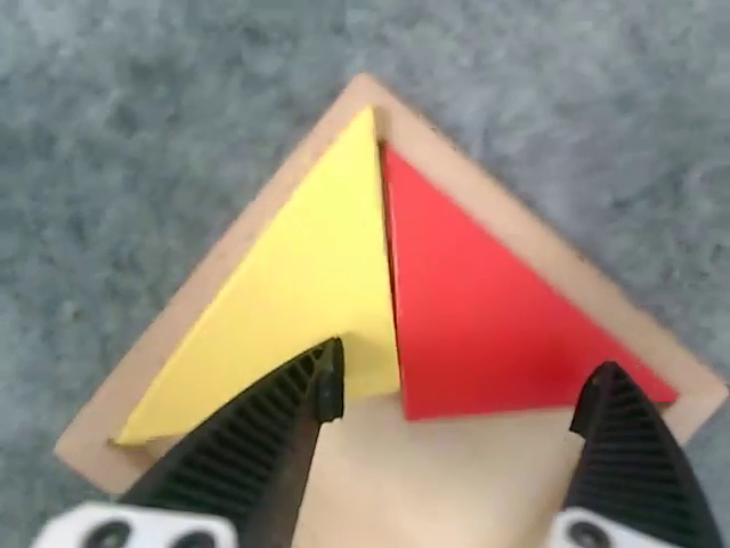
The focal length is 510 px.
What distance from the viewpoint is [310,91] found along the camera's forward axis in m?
0.126

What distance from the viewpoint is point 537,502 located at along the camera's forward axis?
14.1 centimetres

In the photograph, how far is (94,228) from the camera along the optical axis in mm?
128

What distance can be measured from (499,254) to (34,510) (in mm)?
141

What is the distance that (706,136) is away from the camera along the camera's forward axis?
0.131 metres

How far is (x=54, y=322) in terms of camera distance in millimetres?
131

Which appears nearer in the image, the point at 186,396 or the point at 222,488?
the point at 222,488

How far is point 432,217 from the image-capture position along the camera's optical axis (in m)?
0.122

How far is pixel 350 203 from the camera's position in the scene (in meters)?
0.120

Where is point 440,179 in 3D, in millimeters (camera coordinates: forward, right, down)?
(122, 15, -22)

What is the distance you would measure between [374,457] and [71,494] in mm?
82

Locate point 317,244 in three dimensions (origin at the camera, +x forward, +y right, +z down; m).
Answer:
(0.121, -0.014, -0.007)

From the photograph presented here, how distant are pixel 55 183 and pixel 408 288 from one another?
0.296 ft

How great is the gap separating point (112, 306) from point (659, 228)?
0.465 ft

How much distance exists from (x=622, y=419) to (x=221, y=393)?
0.090 metres

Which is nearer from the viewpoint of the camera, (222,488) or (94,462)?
(222,488)

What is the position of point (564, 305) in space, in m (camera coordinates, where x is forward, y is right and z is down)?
(0.128, 0.046, 0.008)

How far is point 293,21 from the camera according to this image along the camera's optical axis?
0.123 meters

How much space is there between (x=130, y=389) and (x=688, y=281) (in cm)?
14.5

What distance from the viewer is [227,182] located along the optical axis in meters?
0.128
